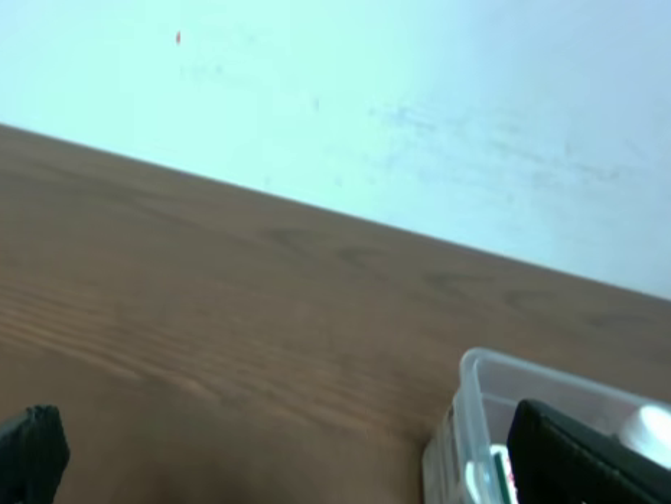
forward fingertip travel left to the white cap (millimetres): 119
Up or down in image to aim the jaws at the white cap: down
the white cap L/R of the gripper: right
